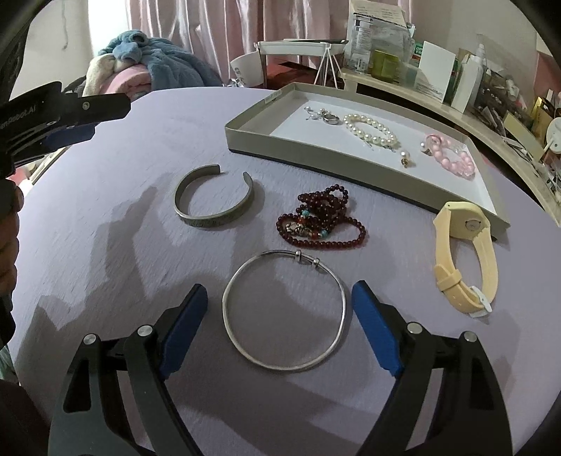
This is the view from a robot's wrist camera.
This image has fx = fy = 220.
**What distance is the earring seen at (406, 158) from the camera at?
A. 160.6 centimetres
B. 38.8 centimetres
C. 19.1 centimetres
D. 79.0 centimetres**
C.

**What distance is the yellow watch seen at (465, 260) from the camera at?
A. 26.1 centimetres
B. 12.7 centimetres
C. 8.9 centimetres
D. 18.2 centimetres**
B.

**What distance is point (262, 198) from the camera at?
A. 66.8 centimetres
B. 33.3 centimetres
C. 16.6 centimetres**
C.

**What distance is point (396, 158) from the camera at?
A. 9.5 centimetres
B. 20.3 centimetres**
B.

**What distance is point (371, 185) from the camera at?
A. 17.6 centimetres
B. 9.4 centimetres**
A.

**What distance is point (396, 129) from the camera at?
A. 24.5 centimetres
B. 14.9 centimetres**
A.

